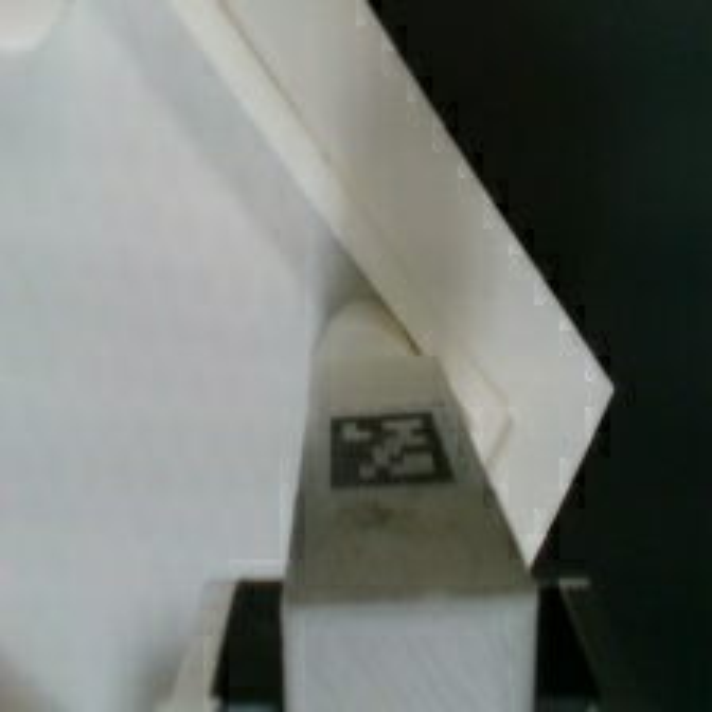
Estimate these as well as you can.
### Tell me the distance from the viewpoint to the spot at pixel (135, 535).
~15.2 cm

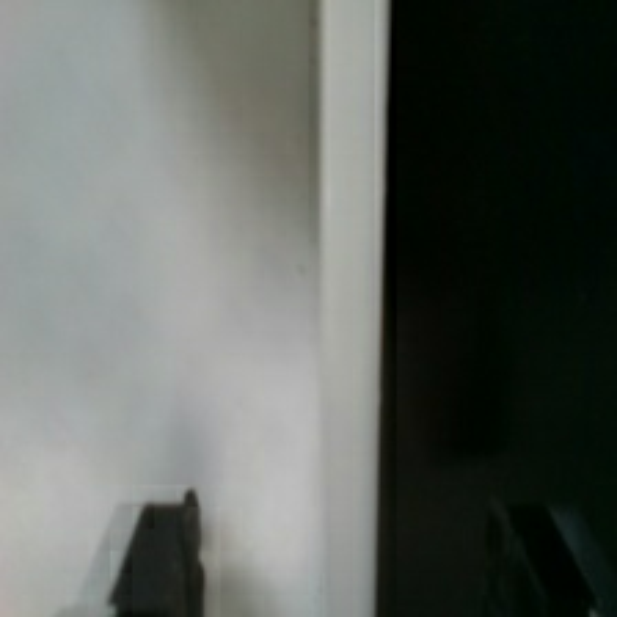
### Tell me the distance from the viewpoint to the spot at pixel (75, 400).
~9.3 cm

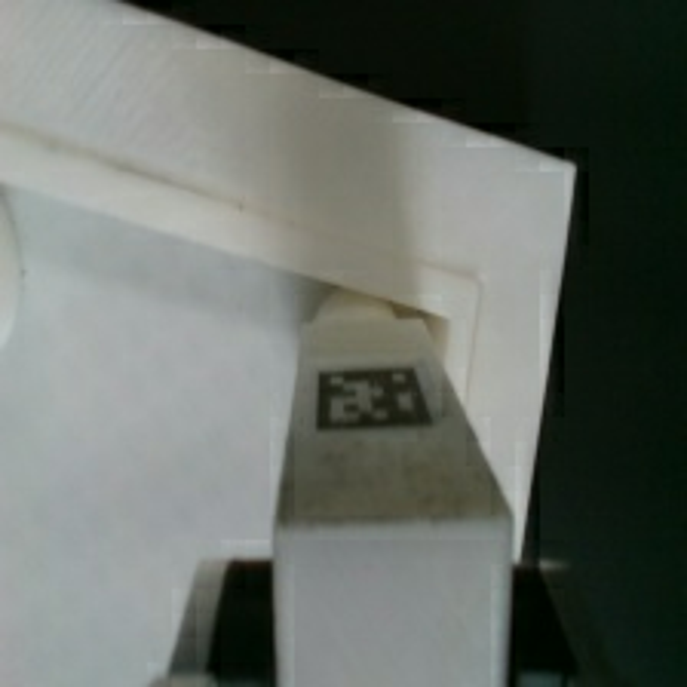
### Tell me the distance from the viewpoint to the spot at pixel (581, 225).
~15.1 cm

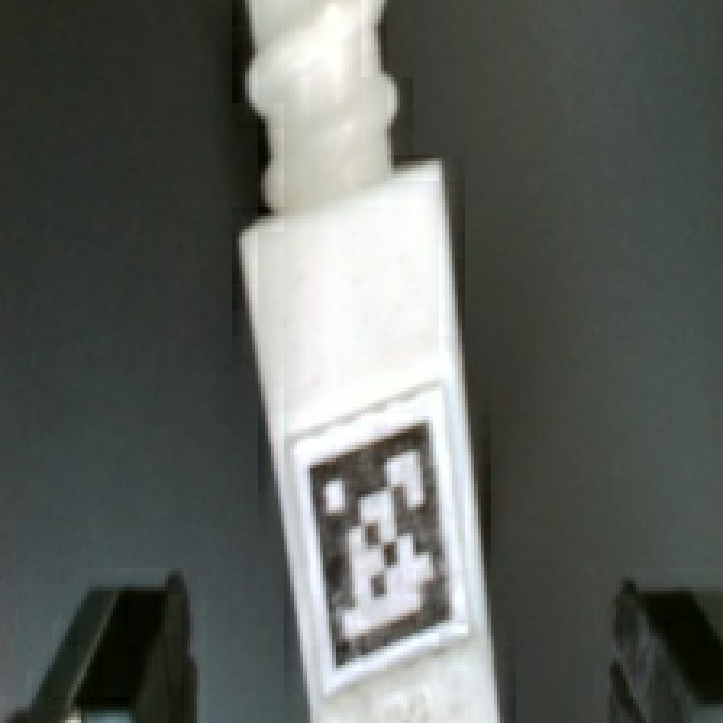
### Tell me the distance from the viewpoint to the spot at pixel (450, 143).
~10.7 cm

